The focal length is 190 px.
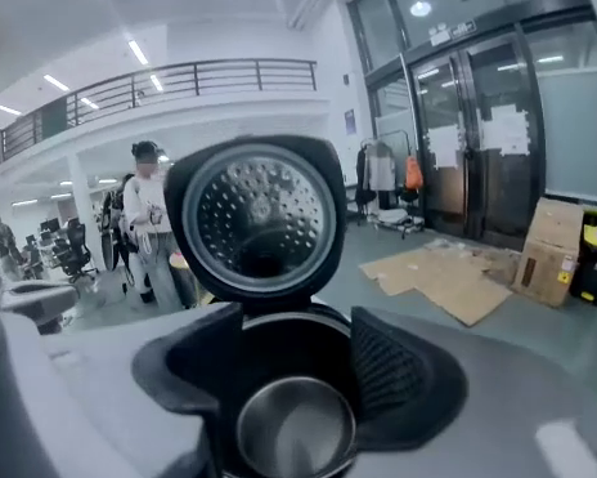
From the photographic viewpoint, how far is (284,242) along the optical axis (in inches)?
12.28

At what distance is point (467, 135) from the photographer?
5.850ft

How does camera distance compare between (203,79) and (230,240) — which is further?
(203,79)

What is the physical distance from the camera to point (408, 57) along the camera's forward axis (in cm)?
190.6

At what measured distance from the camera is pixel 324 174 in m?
0.26

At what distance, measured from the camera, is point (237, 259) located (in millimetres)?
315

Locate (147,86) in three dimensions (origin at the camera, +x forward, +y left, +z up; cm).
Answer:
(250.1, 297.0, 285.4)

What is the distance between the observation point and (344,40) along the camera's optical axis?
8.235 feet

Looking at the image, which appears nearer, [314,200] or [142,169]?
[314,200]

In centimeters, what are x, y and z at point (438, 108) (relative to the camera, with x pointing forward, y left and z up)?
(198.0, -195.0, 173.0)

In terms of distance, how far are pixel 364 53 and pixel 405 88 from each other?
129.8cm

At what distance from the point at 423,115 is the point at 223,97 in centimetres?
344.5

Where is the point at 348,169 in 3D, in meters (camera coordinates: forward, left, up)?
(3.845, -1.050, 1.445)

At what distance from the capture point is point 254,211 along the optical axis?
28.6 cm

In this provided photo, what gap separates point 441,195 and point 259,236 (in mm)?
3113

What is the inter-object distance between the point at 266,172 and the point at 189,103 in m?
3.87

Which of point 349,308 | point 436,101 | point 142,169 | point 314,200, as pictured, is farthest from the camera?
point 436,101

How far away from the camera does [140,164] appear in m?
1.14

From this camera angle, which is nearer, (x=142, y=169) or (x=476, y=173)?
(x=142, y=169)

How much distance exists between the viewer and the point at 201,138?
13.620ft

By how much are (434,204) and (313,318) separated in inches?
124.62

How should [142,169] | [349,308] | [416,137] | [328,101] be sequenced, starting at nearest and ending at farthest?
[142,169], [349,308], [416,137], [328,101]

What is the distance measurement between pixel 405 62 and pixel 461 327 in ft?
11.11
